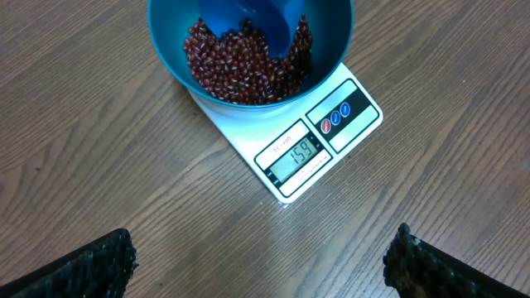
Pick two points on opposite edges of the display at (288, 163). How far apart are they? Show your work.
Physical size ≈ 5.1 cm
Endpoints: (275, 175), (312, 144)
Size in the image = √((312 − 275)² + (175 − 144)²) = 48 px
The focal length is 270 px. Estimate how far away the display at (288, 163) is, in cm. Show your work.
Distance = focal length × physical size / size in the image = 270 × 5.1 / 48 = 28.7 cm
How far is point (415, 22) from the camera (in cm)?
33.6
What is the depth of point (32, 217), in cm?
27.9
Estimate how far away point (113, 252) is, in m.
0.083
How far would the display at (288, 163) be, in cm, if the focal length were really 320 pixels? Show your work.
Distance = focal length × physical size / size in the image = 320 × 5.1 / 48 = 34.0 cm
